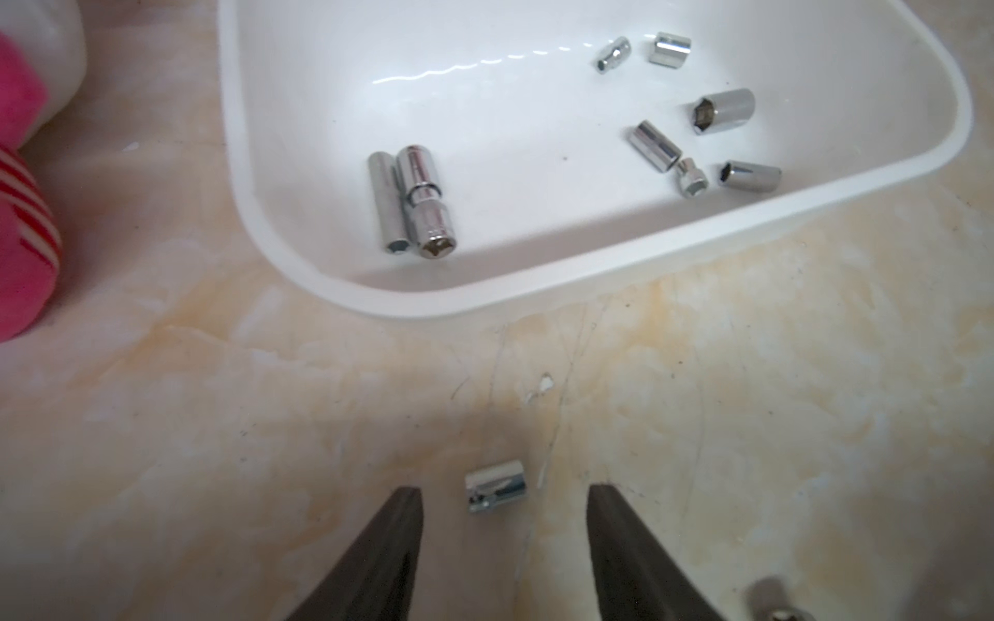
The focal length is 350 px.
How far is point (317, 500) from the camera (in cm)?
12.4
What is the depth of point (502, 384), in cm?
14.3
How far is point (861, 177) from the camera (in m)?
0.105
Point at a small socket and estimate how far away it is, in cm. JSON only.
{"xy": [495, 486], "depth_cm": 12.1}
